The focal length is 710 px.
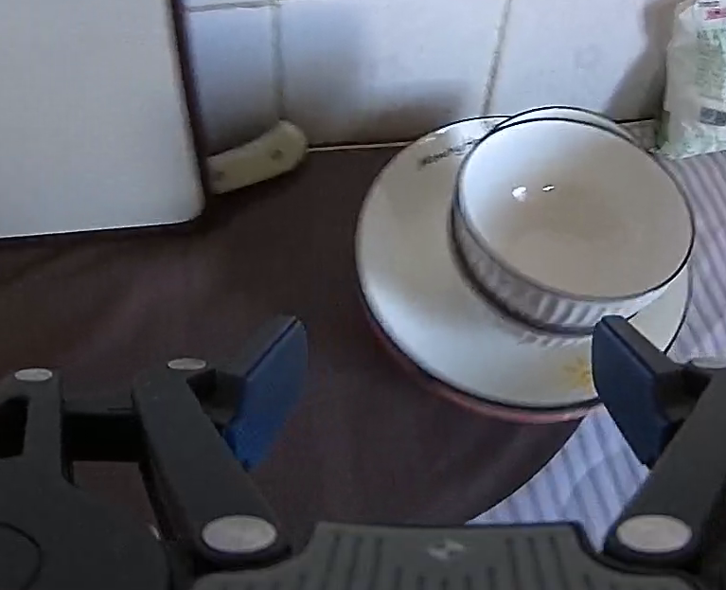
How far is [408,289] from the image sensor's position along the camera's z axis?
0.394 metres

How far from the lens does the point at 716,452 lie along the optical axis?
7.7 centimetres

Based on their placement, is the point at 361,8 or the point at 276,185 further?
the point at 276,185

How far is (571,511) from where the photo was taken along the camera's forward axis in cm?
37.6

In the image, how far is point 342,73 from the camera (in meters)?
0.460

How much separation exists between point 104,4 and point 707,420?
347 millimetres

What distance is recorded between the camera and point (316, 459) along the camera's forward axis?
391 mm

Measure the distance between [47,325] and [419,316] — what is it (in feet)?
0.773

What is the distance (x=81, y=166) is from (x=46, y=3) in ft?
0.370

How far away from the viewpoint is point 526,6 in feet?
1.406

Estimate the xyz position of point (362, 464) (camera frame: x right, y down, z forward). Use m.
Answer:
(-0.002, 0.095, 0.390)

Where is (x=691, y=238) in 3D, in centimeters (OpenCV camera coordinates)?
(15.7, -2.4, 31.5)

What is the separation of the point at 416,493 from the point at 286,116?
27.0 centimetres

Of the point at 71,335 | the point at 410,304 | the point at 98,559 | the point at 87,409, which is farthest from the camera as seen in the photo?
the point at 71,335

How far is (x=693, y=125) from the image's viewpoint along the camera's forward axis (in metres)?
0.479

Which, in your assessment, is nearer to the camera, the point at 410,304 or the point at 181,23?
the point at 181,23

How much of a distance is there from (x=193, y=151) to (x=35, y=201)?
4.57 inches

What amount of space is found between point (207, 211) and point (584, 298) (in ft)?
0.860

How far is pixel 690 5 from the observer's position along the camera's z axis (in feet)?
1.376

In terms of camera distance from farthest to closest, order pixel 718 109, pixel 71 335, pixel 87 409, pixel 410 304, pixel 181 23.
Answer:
pixel 718 109
pixel 71 335
pixel 410 304
pixel 181 23
pixel 87 409

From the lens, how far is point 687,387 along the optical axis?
0.104 m

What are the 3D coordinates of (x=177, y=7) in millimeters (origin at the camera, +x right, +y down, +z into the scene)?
(-101, -147, 342)

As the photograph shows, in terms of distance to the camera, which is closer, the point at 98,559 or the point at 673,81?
the point at 98,559
